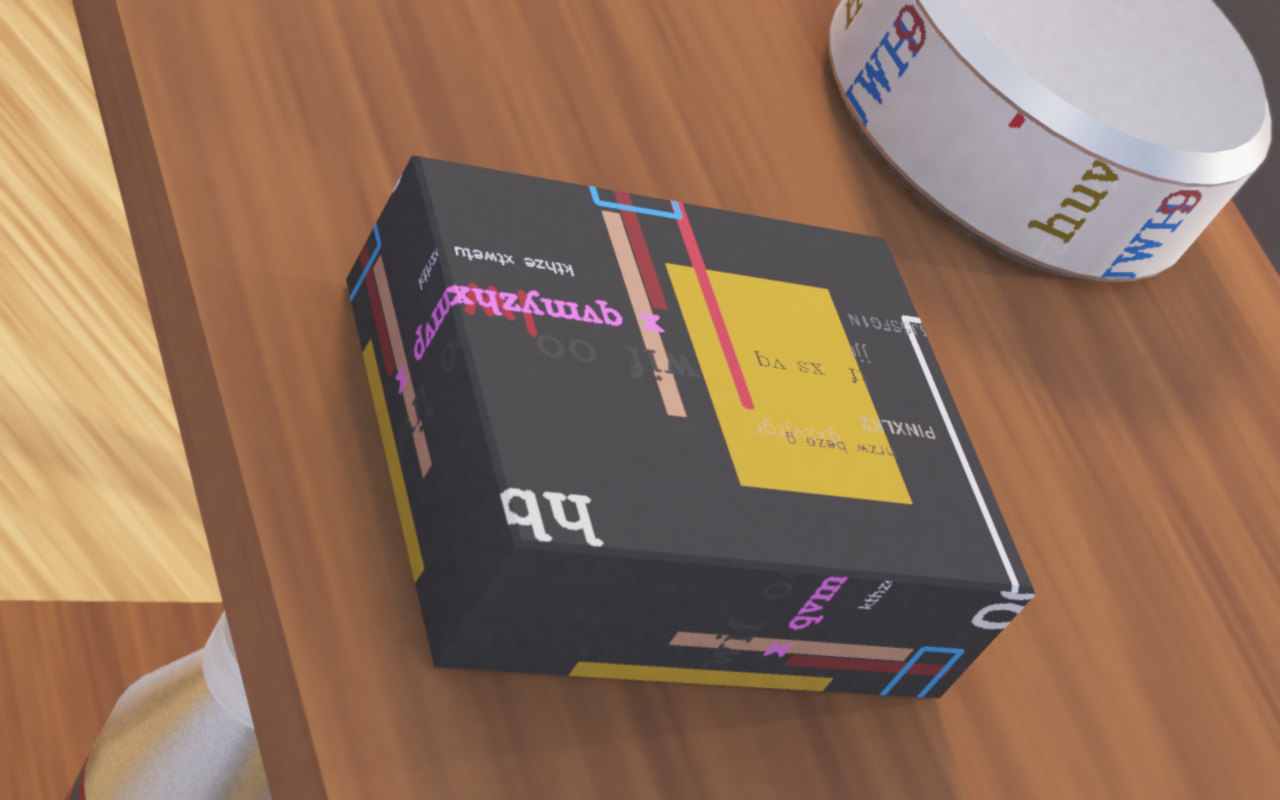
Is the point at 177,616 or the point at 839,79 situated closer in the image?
the point at 839,79

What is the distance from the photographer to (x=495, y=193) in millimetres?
345

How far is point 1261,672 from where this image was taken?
1.313 ft

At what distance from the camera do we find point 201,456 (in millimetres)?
339

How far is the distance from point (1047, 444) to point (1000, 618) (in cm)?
7.8

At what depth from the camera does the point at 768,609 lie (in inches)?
12.87

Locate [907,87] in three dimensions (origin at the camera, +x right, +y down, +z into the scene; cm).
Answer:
(5.0, -5.8, 43.9)

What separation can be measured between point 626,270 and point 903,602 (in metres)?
0.063

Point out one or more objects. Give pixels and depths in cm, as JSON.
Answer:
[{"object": "box", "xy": [671, 443], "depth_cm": 32.6}]

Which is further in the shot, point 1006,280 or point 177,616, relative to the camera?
point 177,616

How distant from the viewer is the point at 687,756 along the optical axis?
12.94 inches

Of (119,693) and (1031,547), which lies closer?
(1031,547)

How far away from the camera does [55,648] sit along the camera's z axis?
63.1cm

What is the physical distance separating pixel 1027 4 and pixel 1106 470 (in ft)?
0.299

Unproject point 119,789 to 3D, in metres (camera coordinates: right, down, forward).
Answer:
(-0.107, 0.080, 0.487)

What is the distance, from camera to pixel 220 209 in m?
0.360

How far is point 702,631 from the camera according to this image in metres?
0.327
